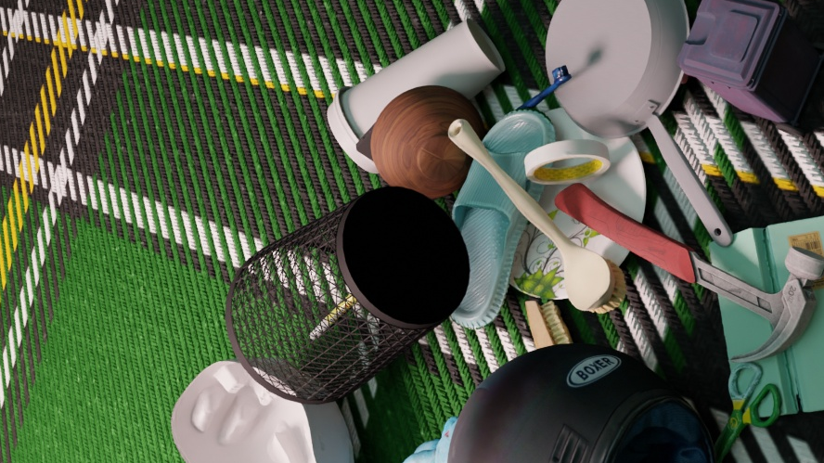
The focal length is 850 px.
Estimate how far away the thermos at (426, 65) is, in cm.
112.0
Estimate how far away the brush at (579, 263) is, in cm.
93.2
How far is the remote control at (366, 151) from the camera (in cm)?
109.7
